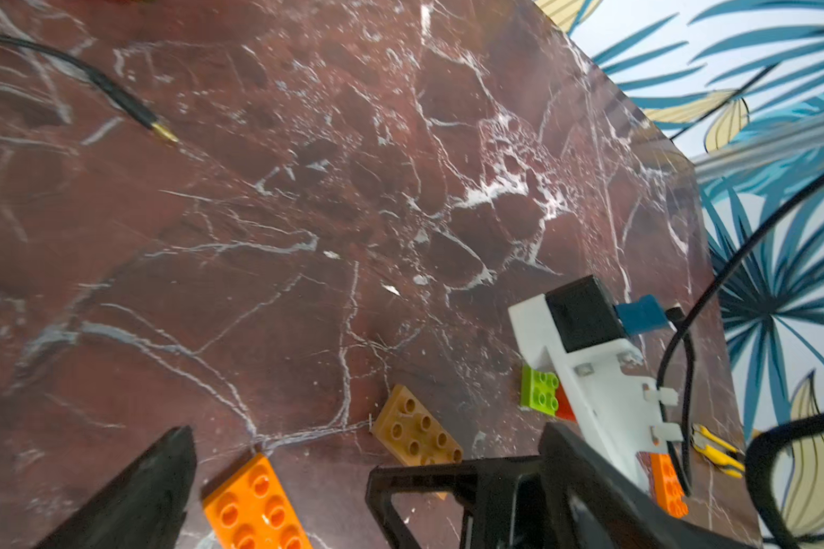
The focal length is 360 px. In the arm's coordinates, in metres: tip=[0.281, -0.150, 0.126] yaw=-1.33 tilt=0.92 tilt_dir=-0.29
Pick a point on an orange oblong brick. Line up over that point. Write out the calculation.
Orange oblong brick: at (257, 507)
Where the gripper would land: (245, 397)
Offset right in the image ≈ 0.006 m
Offset up in the image ≈ -0.045 m
Image right, in the arm's axes = (cos(yaw), sin(yaw)) = (cos(-1.33), sin(-1.33)) = (0.238, -0.971)
Image up, in the arm's axes = (-sin(yaw), cos(yaw)) = (0.971, 0.238)
Move = offset right × image right + offset up × image up = 0.006 × (0.238, -0.971) + (-0.045) × (0.971, 0.238) = (-0.042, -0.017) m
Goal = tip + move = (0.281, -0.150) + (-0.042, -0.017) = (0.239, -0.167) m
Length of the move = √((-0.042)² + (-0.017)²) = 0.045 m
Already lined up (within 0.02 m)? 0.045 ≥ 0.02, so no
